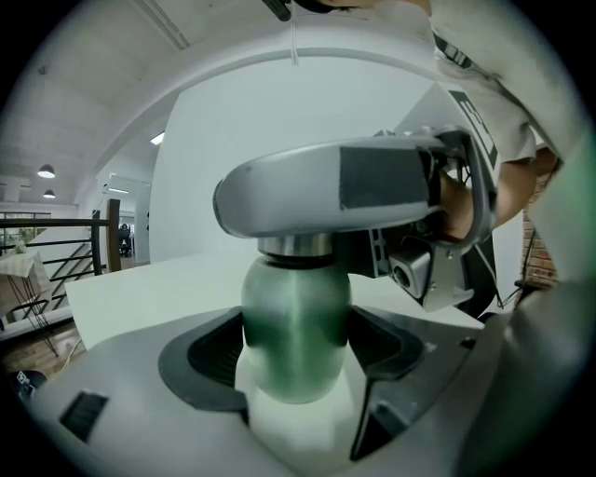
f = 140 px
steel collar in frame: true
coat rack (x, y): not in frame
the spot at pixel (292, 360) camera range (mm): 77
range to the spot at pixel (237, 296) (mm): 231
